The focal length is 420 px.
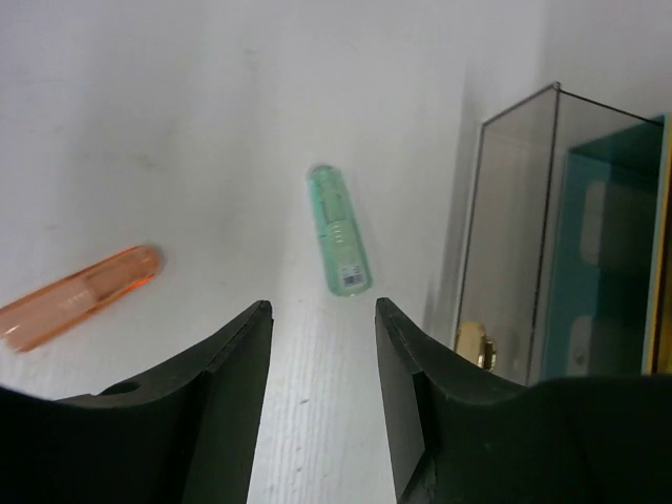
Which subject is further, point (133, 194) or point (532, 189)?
point (532, 189)

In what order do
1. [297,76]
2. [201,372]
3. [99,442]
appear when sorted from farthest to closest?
[297,76] > [201,372] > [99,442]

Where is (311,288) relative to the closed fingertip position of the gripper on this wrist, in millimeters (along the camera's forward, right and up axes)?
(122, -12, -2)

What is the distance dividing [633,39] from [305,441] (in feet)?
1.375

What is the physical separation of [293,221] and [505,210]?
6.33 inches

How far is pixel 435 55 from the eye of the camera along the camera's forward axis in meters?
0.301

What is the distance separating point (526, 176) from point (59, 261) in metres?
0.321

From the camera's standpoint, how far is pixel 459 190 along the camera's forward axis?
30.2 cm

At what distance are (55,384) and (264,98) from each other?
0.689ft

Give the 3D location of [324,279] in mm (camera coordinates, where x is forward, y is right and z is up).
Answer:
(273, -9, -16)

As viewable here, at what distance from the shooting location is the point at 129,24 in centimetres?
24.8

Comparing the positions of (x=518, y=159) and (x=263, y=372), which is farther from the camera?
(x=518, y=159)

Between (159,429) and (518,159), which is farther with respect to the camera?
(518,159)

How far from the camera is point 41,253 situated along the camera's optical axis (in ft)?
0.757

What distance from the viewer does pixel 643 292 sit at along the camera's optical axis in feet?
1.106

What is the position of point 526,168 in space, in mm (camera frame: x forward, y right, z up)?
(317, 145, 67)

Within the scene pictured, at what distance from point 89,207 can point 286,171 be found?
11.7 centimetres

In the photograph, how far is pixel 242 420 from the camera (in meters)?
0.105

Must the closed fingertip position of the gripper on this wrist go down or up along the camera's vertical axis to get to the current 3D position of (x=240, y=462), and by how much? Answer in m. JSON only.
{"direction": "down", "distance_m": 0.033}

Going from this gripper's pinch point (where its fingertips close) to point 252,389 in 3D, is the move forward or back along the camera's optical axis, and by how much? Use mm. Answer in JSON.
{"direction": "back", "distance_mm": 31}

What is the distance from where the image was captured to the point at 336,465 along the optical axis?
271mm

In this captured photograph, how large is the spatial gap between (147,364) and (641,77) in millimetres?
445

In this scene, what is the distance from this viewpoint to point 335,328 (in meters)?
0.274

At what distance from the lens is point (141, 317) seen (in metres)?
0.243

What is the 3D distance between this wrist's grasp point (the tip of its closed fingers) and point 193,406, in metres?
0.080

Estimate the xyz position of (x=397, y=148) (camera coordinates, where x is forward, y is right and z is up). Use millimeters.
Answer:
(290, 41, 74)

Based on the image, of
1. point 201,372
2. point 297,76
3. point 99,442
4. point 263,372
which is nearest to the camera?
point 99,442
